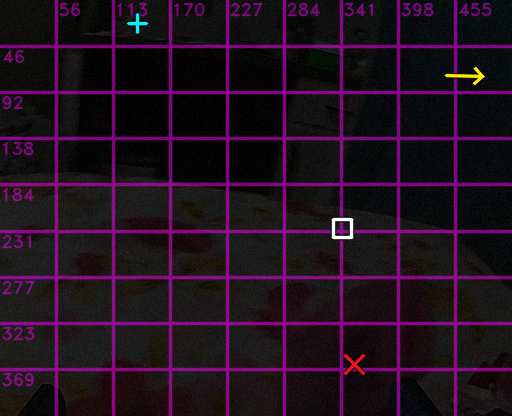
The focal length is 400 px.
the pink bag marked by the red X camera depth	16.4cm
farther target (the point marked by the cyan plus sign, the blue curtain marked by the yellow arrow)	the point marked by the cyan plus sign
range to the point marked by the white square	45.9cm
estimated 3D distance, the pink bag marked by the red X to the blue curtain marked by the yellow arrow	76.8cm
